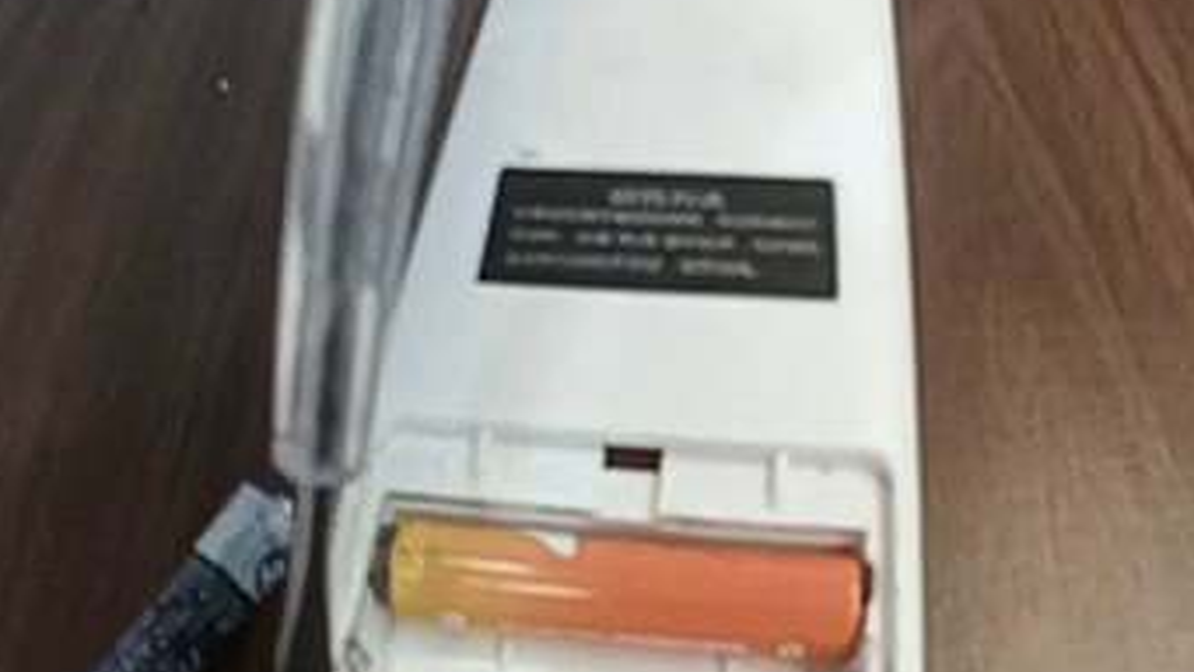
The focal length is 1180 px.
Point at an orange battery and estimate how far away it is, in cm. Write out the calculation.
Location: (737, 600)
Opposite edges: (379, 571), (861, 609)
Size in the image = sqrt((861 - 379)**2 + (609 - 571)**2) = 483 px
Physical size ~ 4.3 cm
Distance = focal length * physical size / size in the image = 1180 * 4.3 / 483 = 10.5 cm
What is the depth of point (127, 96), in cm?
16.5
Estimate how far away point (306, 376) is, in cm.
6.8
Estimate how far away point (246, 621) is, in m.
0.112
